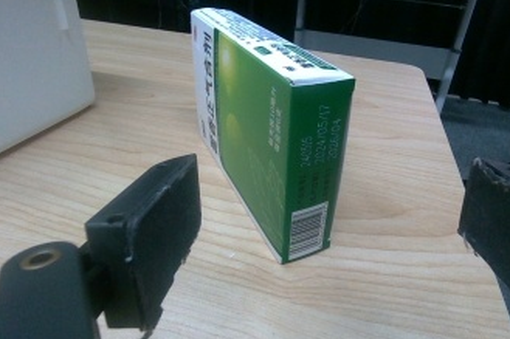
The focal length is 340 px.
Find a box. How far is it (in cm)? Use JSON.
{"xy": [273, 93], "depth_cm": 12.7}
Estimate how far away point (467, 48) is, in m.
1.811
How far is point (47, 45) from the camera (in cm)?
22.9
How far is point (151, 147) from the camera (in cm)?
23.9
